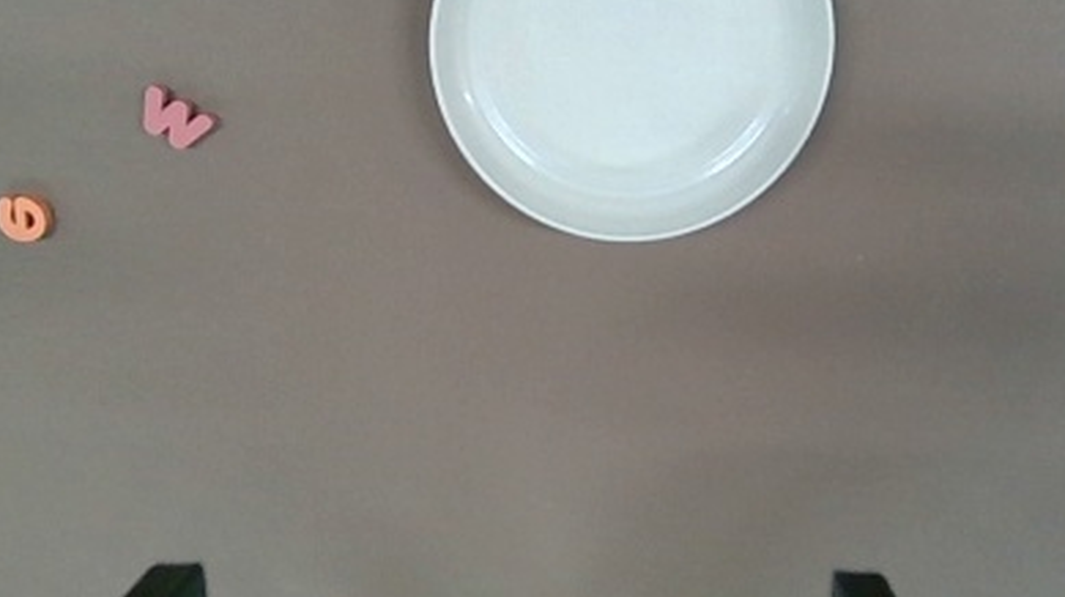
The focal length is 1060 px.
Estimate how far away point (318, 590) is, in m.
0.65
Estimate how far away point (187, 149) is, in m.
0.55
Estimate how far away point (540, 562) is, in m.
0.65
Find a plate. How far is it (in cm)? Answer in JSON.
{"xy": [631, 42], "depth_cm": 53.9}
